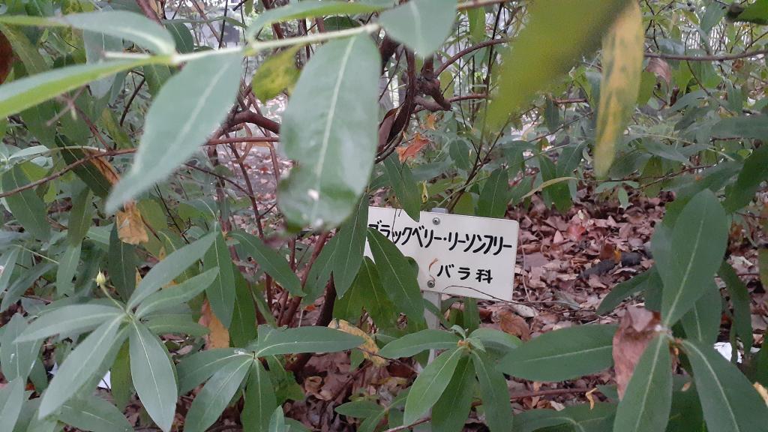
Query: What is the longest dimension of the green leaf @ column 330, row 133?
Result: ~9.1cm
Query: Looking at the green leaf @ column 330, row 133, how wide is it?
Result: ~4.6cm
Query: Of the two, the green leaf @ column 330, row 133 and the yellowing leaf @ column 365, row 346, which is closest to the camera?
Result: The green leaf
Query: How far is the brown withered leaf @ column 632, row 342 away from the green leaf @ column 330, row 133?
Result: ~30.2cm
